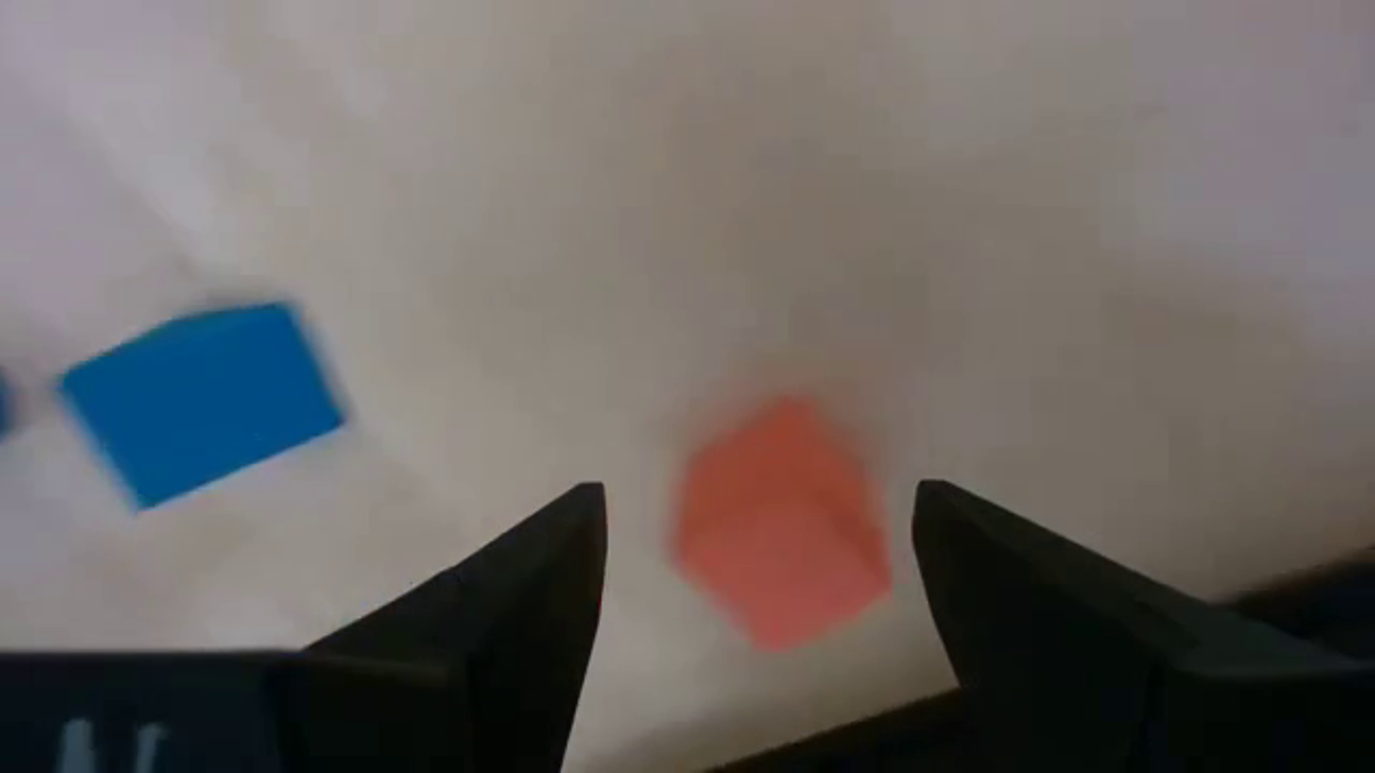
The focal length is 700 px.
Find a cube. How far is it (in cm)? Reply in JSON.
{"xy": [778, 518], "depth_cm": 11.8}
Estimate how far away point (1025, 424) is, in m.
0.130
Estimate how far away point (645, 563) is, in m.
0.158
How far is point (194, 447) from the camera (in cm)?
13.5
